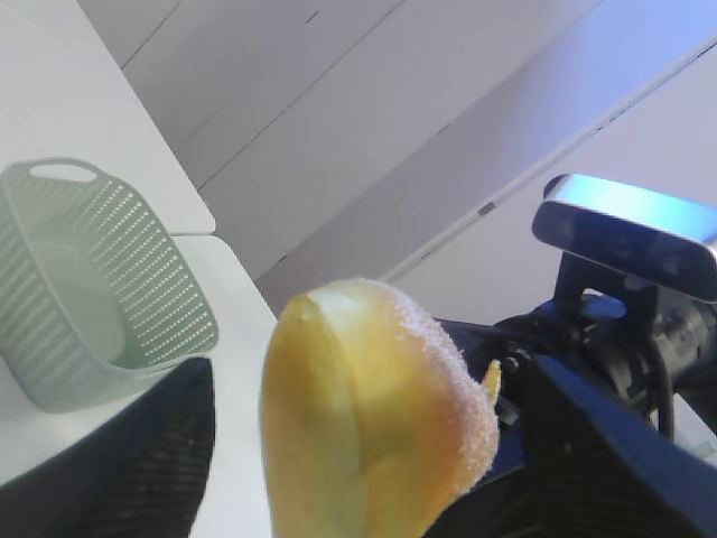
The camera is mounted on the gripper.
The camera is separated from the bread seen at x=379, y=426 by 10.7cm.
